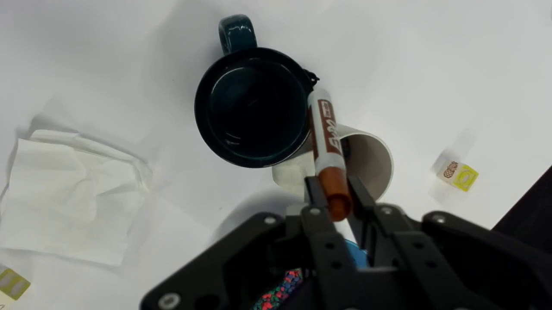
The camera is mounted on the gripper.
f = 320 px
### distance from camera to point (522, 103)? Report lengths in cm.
About 44.8 cm from the camera.

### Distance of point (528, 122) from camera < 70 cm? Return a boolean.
True

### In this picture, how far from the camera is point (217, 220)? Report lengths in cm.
Estimated at 38.3 cm.

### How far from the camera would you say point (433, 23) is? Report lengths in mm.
384 mm, roughly.

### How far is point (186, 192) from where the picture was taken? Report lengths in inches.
14.4 in.

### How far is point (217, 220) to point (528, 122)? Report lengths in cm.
That's roughly 46.0 cm.

